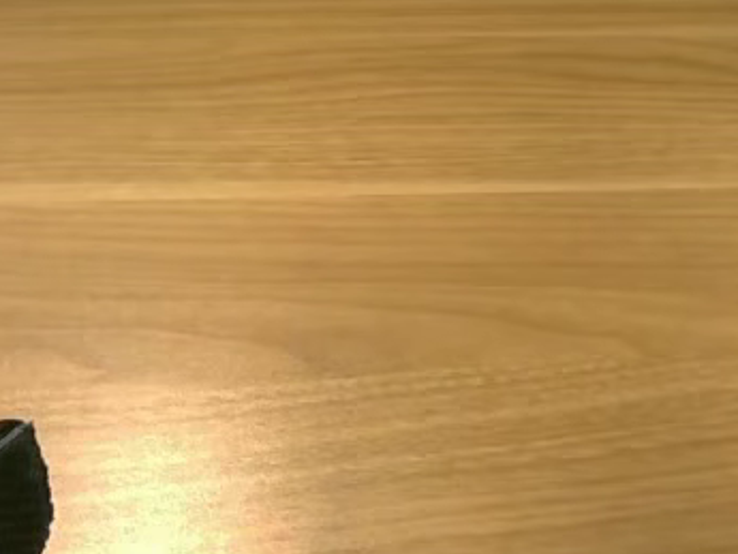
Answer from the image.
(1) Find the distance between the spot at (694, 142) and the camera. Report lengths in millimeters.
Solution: Depth: 331 mm.
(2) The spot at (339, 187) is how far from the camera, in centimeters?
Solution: About 31.4 cm.
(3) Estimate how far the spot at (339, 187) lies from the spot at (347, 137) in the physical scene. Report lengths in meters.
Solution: The distance is about 0.029 m.
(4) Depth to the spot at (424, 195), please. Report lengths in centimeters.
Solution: About 31.0 cm from the camera.
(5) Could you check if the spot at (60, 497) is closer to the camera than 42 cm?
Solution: yep
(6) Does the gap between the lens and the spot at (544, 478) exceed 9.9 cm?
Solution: yep
